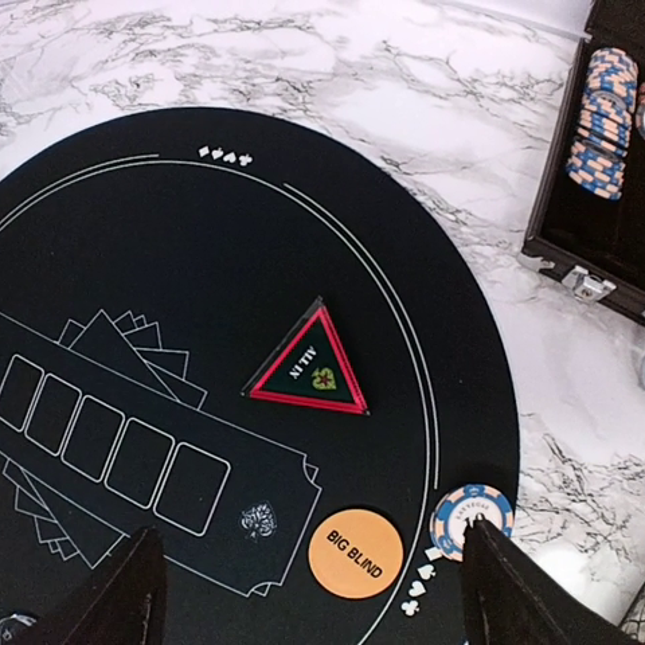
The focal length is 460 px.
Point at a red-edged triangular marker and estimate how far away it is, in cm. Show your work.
Pixel: (308, 372)
Opposite edges: (279, 344), (364, 413)
Size in the image = sqrt((364 - 279)**2 + (413 - 344)**2) = 109 px
Real size ~ 5.9 cm
Distance from the camera = focal length * real size / size in the image = 460 * 5.9 / 109 = 24.9 cm
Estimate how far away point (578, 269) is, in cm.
22.2
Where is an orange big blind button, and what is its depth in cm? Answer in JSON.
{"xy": [355, 547], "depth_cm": 21.9}
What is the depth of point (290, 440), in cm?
24.2
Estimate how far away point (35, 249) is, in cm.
29.9
